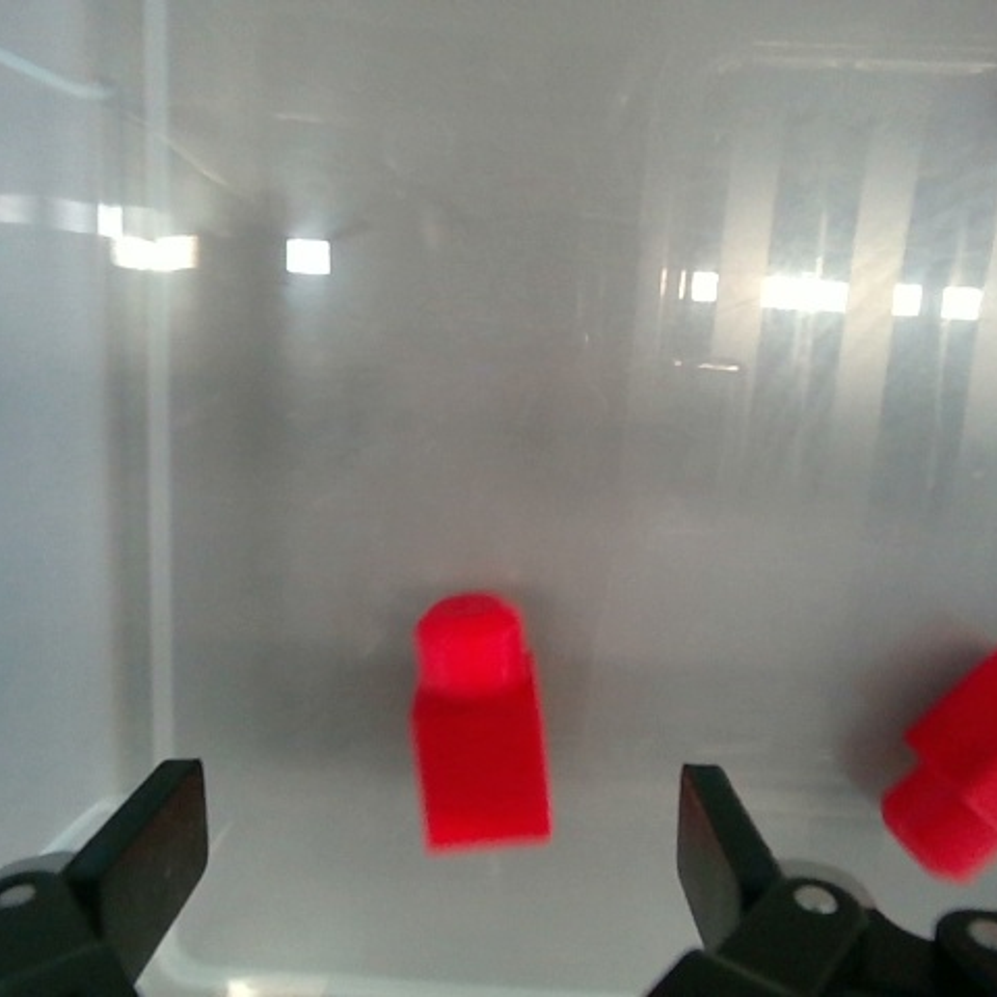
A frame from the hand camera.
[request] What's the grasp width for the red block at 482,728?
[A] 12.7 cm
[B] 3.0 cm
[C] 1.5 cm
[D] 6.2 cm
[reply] B
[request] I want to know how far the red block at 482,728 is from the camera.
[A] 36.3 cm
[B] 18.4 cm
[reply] B
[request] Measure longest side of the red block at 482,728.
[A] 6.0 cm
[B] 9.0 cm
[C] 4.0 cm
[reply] A
